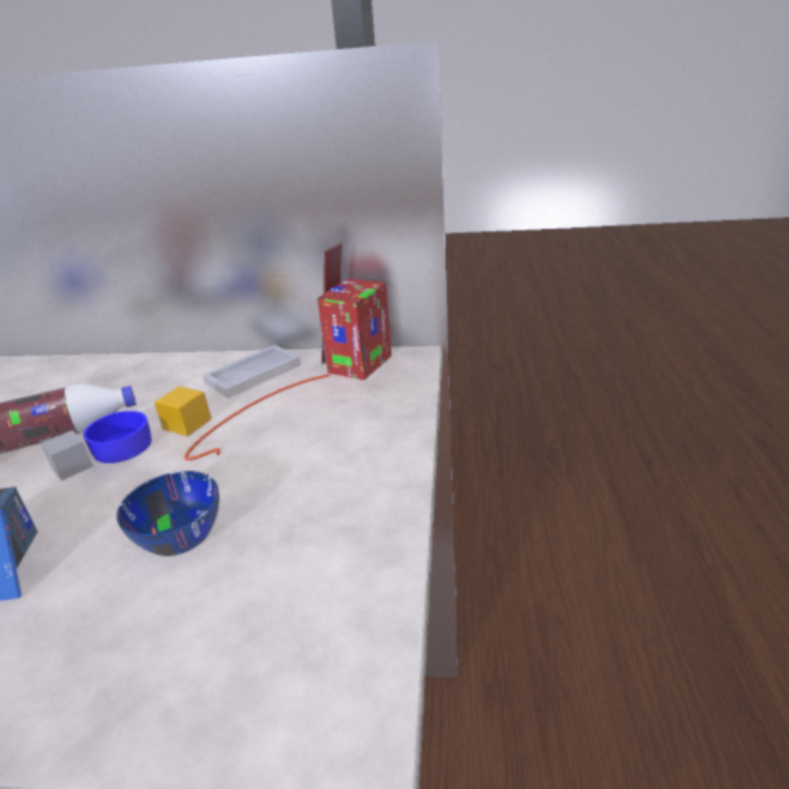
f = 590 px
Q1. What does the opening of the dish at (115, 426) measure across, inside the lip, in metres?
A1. 0.073 m.

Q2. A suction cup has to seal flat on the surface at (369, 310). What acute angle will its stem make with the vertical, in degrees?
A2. 90°.

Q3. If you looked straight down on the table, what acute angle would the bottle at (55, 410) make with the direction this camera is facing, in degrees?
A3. 69°.

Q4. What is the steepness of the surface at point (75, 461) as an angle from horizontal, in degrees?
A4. 90°.

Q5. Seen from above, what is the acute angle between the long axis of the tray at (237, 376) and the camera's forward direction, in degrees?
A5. 48°.

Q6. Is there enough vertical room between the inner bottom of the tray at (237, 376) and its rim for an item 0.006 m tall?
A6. Yes.

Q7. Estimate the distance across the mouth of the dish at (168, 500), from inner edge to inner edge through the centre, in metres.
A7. 0.098 m.

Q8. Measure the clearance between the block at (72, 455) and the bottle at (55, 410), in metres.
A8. 0.036 m.

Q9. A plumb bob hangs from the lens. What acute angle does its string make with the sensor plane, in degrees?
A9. 30°.

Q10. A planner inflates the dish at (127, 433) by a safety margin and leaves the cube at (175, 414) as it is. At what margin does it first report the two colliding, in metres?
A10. 0.015 m.

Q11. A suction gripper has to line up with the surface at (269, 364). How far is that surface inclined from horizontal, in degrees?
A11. 6°.

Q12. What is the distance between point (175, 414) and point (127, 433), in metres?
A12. 0.086 m.

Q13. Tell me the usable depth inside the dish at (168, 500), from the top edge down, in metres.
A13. 0.041 m.

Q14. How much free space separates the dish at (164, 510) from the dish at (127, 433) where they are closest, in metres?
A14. 0.130 m.

